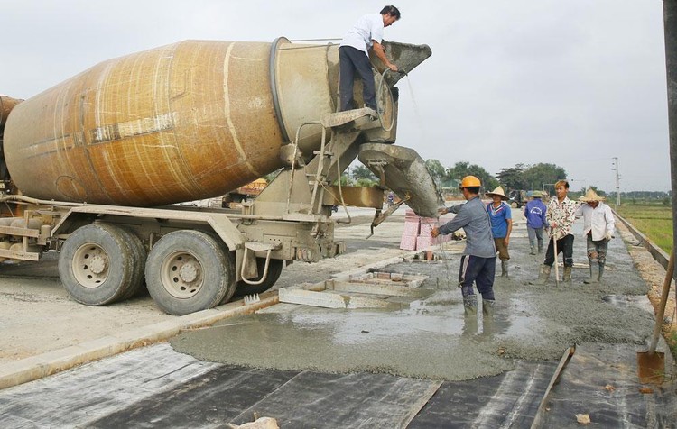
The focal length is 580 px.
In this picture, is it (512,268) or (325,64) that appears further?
(512,268)

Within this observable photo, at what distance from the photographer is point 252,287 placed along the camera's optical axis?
8586 millimetres

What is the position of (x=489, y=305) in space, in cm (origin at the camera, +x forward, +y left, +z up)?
(689, -179, -107)

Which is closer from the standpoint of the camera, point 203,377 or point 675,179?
point 675,179

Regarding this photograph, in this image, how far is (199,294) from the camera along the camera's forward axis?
7.27 meters

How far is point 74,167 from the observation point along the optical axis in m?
8.16

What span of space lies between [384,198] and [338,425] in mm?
4817

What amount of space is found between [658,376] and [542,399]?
115 cm

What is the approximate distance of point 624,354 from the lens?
5266 mm

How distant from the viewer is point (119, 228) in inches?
313

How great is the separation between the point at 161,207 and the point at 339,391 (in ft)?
17.1

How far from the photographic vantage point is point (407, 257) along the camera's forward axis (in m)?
13.1

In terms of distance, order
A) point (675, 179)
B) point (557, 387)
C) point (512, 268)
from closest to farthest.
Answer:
1. point (675, 179)
2. point (557, 387)
3. point (512, 268)

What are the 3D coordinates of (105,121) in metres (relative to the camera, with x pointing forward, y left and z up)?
(7.74, 3.10, 1.24)

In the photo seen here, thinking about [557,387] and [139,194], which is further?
[139,194]

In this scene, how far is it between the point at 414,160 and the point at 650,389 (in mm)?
4039

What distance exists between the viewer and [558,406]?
13.2 feet

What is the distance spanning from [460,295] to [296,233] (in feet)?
8.66

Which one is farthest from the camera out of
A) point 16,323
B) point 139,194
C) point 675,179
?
point 139,194

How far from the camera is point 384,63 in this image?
23.4 feet

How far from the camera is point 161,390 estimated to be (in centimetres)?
435

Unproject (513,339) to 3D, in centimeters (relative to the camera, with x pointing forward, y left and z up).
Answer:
(575, -172, -123)

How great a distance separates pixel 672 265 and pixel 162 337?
458cm
